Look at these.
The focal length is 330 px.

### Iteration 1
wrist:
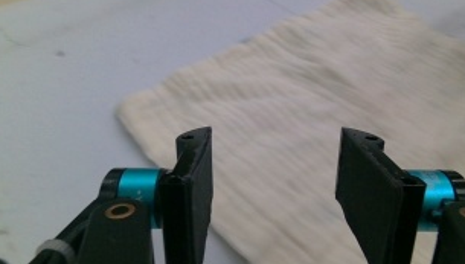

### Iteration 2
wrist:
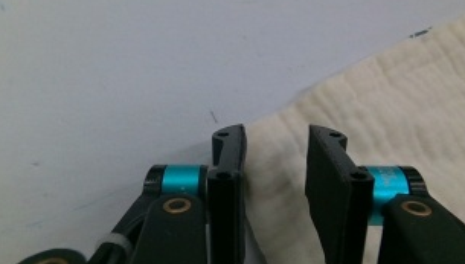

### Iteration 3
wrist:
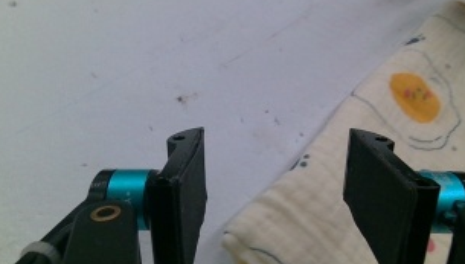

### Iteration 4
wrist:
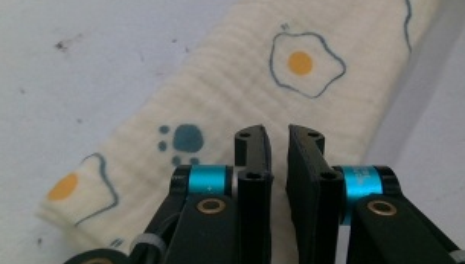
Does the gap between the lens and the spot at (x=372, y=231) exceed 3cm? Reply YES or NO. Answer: YES
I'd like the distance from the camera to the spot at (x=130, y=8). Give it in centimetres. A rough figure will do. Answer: 17cm
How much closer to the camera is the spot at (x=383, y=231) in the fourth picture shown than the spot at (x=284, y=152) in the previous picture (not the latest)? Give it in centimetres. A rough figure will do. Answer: 12cm
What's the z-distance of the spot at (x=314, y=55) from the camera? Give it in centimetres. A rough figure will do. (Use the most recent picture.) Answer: 13cm
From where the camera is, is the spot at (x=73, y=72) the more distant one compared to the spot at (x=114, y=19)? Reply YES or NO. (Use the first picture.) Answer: NO
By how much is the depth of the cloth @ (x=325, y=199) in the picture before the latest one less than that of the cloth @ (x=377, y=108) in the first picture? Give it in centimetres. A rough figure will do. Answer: 10cm
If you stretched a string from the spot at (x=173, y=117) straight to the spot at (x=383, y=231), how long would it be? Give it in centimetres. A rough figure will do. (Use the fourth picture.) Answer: 7cm
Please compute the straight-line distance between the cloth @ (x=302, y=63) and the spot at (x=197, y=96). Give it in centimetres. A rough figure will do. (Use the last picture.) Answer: 4cm
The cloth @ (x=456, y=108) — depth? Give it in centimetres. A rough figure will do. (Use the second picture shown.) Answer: 15cm
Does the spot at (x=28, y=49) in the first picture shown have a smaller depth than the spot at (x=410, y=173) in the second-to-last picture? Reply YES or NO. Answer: NO
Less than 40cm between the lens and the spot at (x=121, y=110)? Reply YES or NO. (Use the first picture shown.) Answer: YES
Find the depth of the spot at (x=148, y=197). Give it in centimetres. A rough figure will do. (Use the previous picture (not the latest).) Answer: 7cm
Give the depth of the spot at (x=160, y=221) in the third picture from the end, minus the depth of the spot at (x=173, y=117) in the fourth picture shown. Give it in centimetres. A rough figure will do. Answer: -4cm
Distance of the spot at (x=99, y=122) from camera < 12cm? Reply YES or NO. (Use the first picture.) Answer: NO
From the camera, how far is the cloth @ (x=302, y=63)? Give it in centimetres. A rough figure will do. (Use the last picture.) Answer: 13cm
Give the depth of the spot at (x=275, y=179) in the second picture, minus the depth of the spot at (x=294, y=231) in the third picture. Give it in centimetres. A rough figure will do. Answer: -3cm
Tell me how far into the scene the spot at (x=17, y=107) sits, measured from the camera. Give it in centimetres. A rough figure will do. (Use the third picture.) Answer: 19cm
